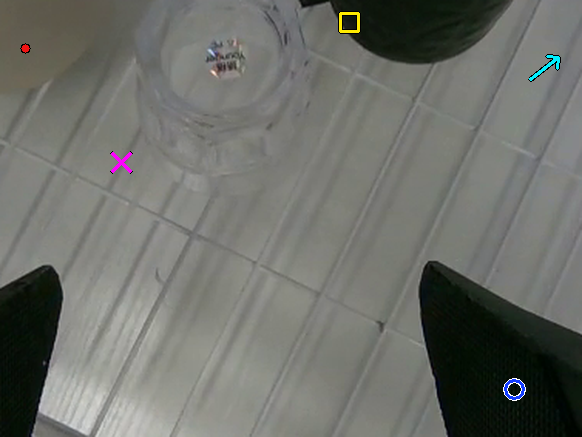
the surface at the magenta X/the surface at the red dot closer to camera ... The surface at the red dot.
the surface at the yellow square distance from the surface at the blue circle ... 6.5 in.
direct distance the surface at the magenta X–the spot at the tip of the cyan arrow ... 8.2 in.
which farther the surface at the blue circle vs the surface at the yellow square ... The surface at the yellow square.
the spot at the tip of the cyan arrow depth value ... 11.4 in.
